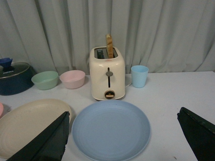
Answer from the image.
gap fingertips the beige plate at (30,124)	42.9 centimeters
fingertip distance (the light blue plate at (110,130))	32.3 centimeters
